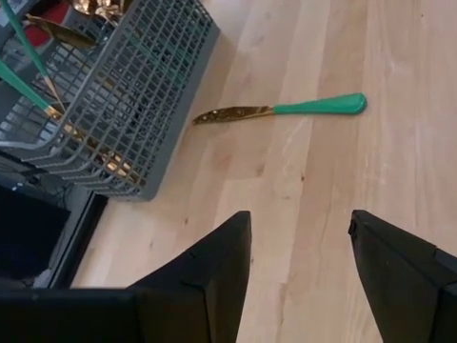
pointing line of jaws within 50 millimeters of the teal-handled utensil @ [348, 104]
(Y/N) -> N.
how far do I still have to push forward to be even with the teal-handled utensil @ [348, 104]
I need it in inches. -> 7.8
